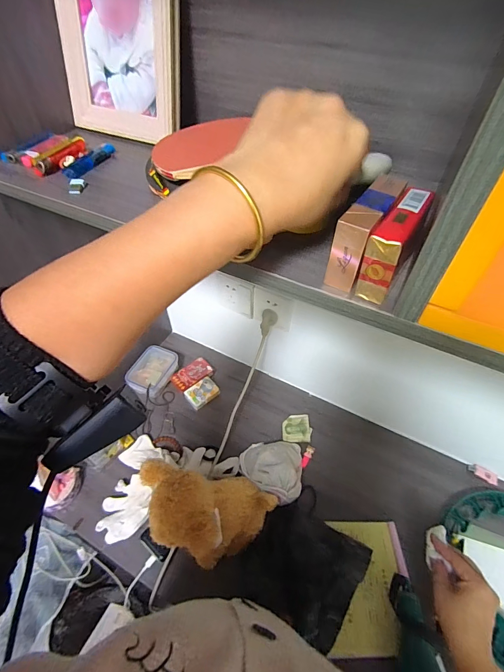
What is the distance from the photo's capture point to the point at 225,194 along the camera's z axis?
19.3 cm

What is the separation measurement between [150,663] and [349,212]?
32.5 centimetres

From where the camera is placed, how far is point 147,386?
818mm

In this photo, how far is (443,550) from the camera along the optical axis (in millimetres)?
463

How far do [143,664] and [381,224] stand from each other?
1.064 feet

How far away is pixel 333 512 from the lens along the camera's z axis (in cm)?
66.1

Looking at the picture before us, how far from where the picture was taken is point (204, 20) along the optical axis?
38.2cm

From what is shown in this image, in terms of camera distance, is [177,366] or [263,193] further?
[177,366]

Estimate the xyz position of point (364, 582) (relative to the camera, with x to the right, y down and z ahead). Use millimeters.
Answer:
(201, 440, 583)

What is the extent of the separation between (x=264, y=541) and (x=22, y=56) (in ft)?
2.713

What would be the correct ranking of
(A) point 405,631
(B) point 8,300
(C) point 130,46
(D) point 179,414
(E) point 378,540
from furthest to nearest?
(D) point 179,414
(E) point 378,540
(A) point 405,631
(C) point 130,46
(B) point 8,300

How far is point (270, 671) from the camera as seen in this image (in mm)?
233

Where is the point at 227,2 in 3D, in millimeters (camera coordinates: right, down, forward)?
(-28, -377, 369)

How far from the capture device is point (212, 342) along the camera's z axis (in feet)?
3.133

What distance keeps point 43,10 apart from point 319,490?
0.881 meters

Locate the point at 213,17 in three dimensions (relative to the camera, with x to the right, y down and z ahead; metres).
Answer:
(-0.045, -0.369, 0.379)

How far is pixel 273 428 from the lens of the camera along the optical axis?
0.781 metres

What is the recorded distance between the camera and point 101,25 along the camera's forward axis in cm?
40.9

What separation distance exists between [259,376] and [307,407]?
15.0cm

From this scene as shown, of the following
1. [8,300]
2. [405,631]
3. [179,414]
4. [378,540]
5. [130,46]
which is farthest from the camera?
[179,414]

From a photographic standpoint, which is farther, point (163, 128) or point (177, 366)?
point (177, 366)
